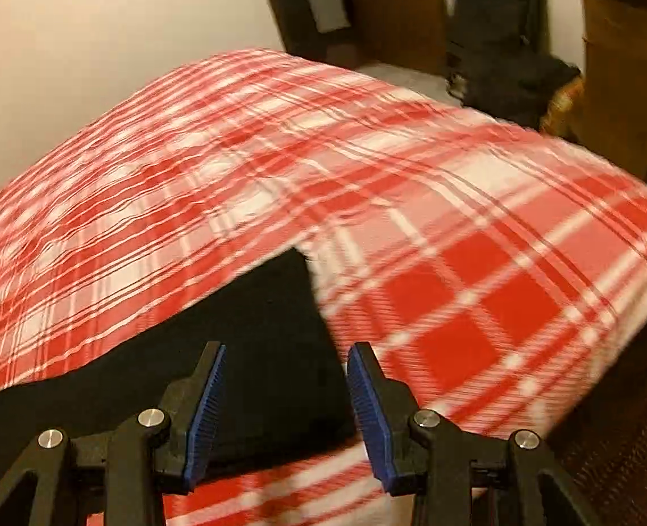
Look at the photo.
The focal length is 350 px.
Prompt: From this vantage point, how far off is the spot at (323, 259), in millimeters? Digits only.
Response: 230

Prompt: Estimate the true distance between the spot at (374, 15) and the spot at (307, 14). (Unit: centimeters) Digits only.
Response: 140.5

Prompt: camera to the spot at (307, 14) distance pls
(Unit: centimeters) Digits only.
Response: 322.1

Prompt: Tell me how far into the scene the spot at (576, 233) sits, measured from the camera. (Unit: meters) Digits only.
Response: 0.161

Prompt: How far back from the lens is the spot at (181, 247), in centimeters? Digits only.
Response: 35.5

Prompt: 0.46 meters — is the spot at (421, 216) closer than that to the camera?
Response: yes

